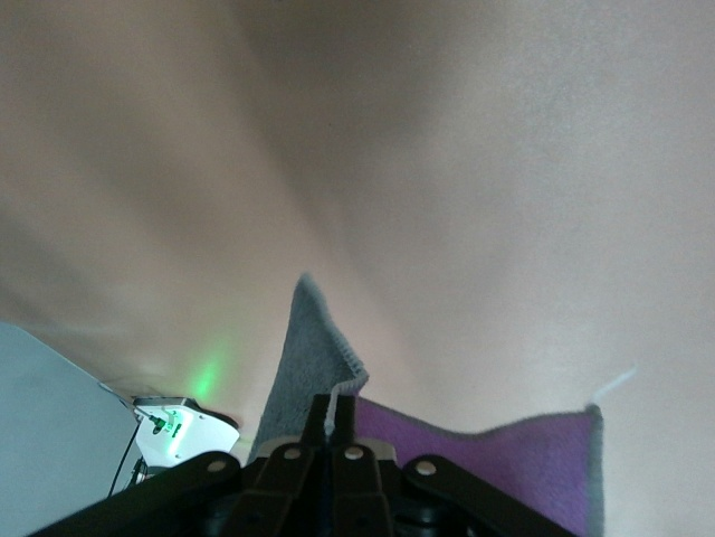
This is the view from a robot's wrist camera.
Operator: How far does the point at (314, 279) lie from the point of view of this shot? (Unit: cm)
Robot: 43.4 cm.
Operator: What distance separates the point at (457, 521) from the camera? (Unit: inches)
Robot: 3.9 in.
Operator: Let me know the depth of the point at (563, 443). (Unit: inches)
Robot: 6.3 in.
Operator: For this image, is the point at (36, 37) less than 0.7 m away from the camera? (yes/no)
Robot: Yes.
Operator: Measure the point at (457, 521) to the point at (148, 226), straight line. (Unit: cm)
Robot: 40.5 cm.
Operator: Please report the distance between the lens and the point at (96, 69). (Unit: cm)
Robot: 29.9 cm.
